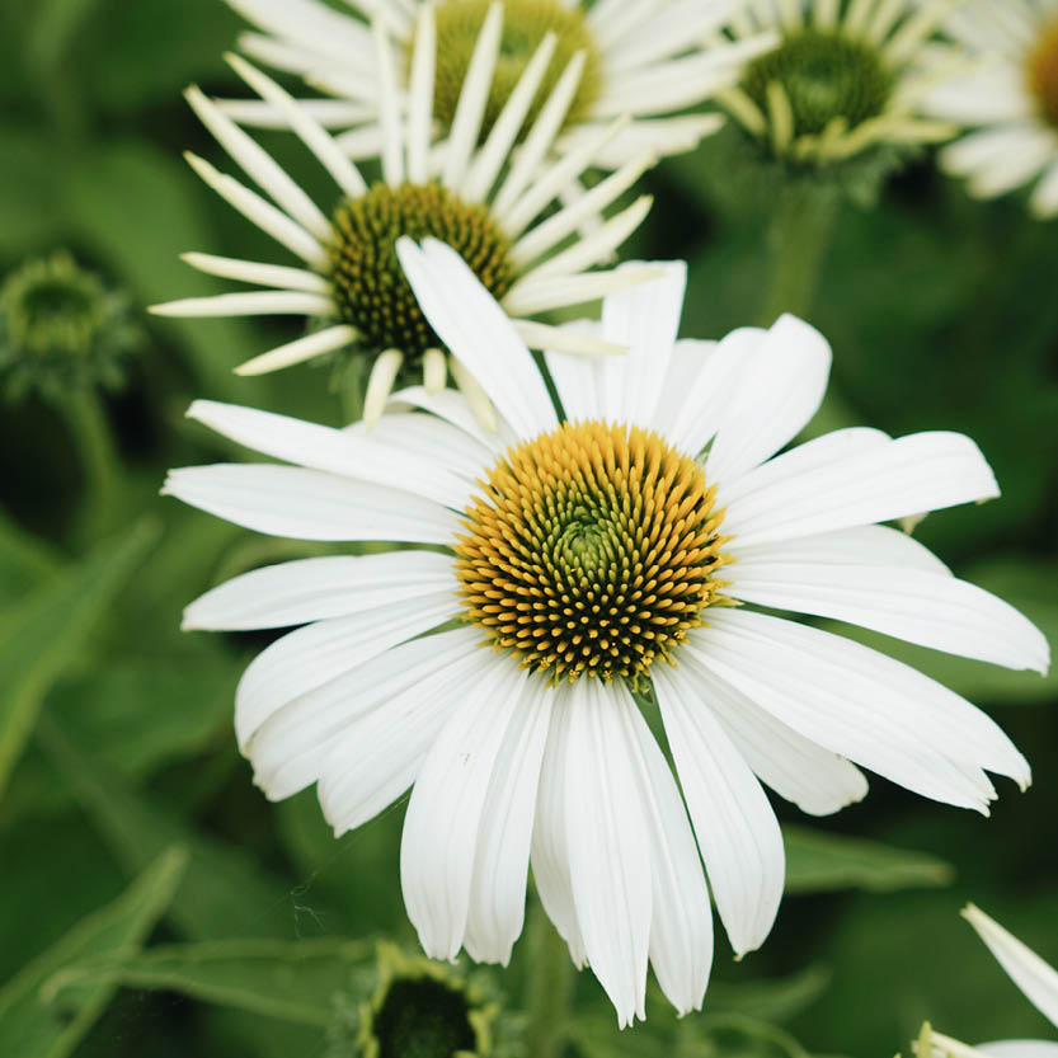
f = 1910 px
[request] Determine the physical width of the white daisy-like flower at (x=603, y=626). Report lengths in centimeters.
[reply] 9.8
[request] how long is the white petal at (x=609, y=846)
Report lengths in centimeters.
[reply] 3.7
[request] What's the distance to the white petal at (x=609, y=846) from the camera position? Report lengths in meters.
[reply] 0.206
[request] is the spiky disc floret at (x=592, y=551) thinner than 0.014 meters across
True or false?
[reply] false
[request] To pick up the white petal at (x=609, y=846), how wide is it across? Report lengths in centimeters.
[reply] 0.9
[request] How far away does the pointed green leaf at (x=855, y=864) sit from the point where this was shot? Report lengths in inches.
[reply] 9.7
